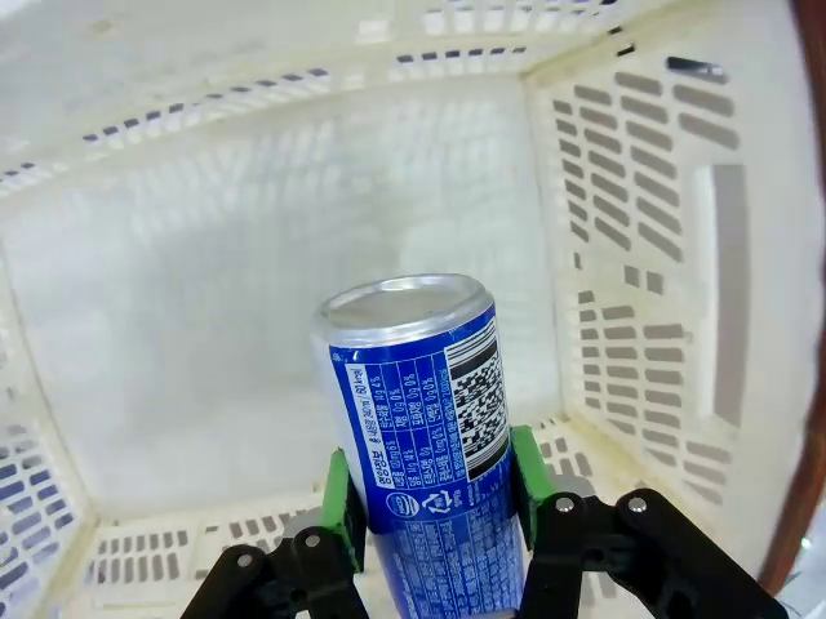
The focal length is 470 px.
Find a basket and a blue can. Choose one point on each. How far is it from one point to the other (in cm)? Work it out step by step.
Basket: pixel (222, 164), depth: about 23.0 cm
Blue can: pixel (405, 344), depth: about 10.1 cm
Difference in the image plane: about 14.3 cm
Depth difference = 23.0 - 10.1 = 12.9 cm
Distance = sqrt(difference in the image plane^2 + depth difference^2) = sqrt(14.3^2 + 12.9^2) = 19.3 cm
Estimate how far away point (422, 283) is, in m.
0.132
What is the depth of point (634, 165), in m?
0.181
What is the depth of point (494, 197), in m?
0.266
